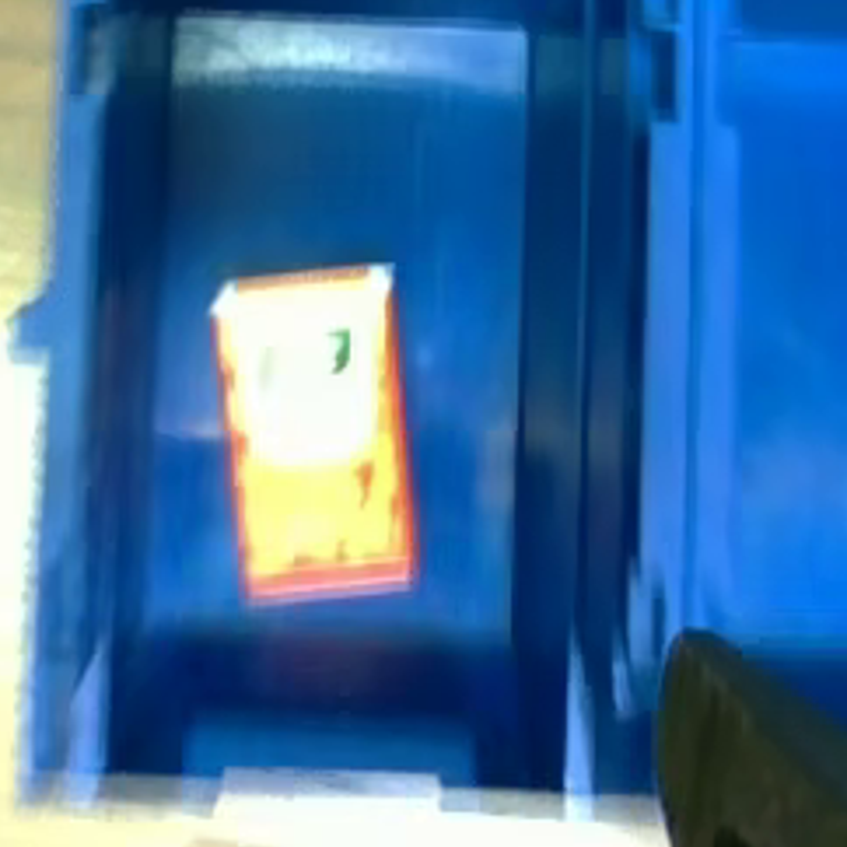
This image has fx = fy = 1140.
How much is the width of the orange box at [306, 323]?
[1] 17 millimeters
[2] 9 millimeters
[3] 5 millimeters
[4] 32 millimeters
4
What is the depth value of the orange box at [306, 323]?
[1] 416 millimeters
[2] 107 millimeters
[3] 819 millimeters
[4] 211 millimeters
4
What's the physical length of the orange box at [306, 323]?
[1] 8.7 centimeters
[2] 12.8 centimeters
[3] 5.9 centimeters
3
